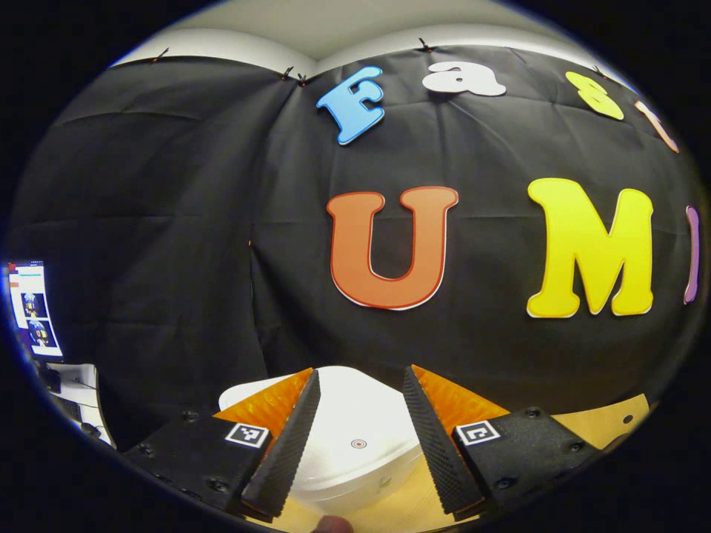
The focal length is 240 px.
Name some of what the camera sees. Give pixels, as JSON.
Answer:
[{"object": "lit screen", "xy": [32, 307]}, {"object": "white desktop bin", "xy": [357, 437]}]

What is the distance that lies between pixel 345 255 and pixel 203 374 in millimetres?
589

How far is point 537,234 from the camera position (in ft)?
1.10

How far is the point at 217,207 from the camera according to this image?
0.58m

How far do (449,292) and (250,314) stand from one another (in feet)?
1.82

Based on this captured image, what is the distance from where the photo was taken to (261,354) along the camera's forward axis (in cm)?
65.7

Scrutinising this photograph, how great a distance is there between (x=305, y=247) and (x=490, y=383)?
0.55m

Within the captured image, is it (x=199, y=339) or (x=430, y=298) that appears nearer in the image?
(x=430, y=298)

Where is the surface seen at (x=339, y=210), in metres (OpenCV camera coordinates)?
(-0.038, -0.149, 0.541)

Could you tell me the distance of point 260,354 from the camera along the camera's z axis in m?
0.66

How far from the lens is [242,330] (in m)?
0.63

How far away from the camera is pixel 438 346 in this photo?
0.42 meters

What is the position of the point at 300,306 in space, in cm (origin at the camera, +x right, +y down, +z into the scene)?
(-14.1, 11.4, 58.3)

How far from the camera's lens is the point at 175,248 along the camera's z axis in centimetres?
50.6

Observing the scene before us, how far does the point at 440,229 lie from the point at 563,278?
267 mm

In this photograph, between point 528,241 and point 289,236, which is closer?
point 528,241

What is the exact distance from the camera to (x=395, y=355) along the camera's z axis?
468mm

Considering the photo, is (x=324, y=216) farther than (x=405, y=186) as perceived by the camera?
Yes
